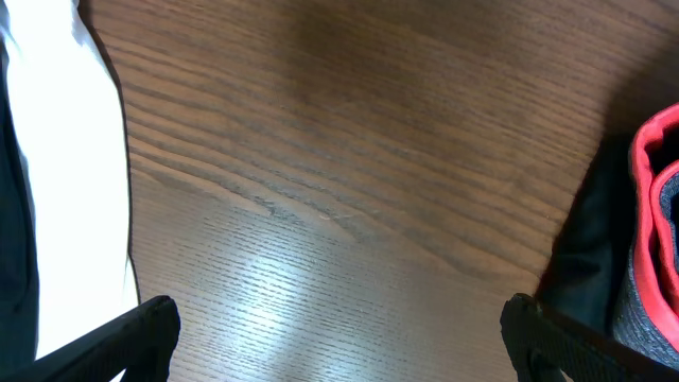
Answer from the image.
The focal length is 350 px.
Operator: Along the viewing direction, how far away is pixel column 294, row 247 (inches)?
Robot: It's roughly 9.3 in from the lens.
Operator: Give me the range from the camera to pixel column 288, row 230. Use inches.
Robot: Somewhere near 9.2 in.
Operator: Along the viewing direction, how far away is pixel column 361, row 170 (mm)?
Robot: Pixel column 361, row 170 sits about 230 mm away.
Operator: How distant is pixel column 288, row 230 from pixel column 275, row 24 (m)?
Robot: 0.133 m or so.
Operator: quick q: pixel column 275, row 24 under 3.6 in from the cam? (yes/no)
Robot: No
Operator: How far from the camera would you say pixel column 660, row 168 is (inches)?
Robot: It's 7.9 in away.
